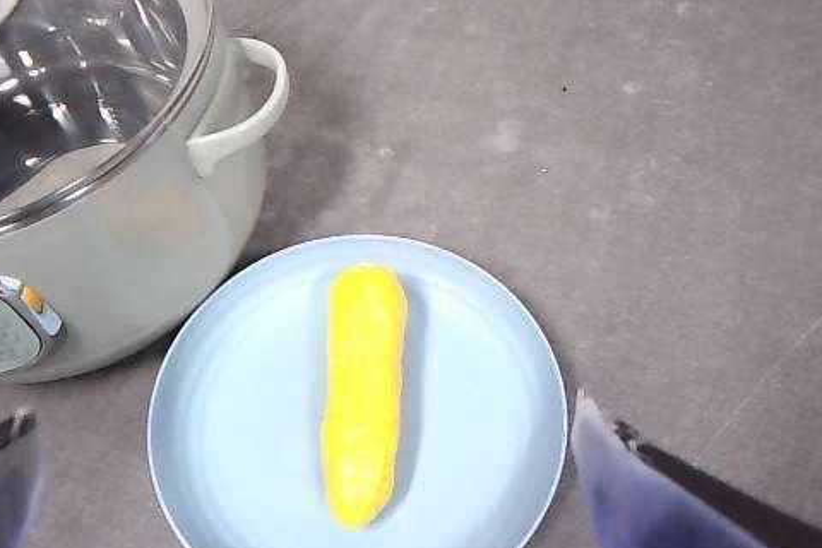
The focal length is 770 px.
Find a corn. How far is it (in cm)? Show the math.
Pixel: (365, 391)
Edge pixels: (354, 528), (371, 265)
Size in the image = sqrt((371 - 354)^2 + (528 - 265)^2) = 264 px
Physical size: about 12.8 cm
Depth = focal length * physical size / size in the image = 770 * 12.8 / 264 = 37.3 cm
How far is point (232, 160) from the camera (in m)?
0.38
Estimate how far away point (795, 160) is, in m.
0.44
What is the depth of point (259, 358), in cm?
41.2
